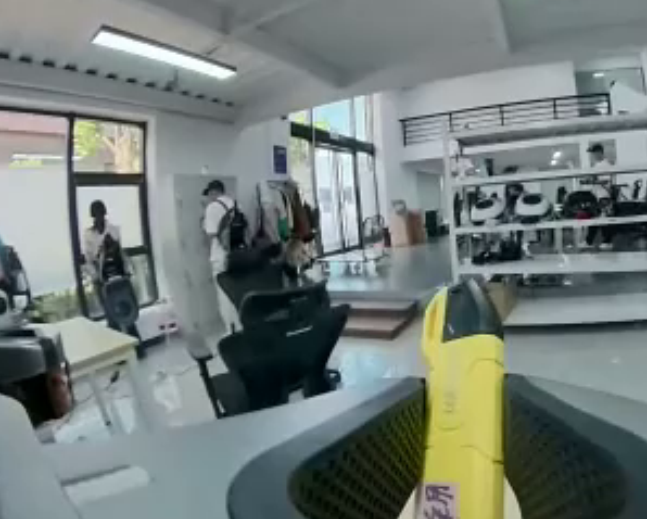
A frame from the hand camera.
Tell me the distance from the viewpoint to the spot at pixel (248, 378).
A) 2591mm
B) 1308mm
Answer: B
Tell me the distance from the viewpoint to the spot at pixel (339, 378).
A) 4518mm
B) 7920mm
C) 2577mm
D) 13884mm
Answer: C
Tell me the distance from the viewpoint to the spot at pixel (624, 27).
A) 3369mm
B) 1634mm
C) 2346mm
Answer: B
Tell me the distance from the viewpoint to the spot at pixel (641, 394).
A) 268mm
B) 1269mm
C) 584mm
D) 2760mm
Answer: B
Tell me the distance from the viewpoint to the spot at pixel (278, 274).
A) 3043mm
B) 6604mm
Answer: A
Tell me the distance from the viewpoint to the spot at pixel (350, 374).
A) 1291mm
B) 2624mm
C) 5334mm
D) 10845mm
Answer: B
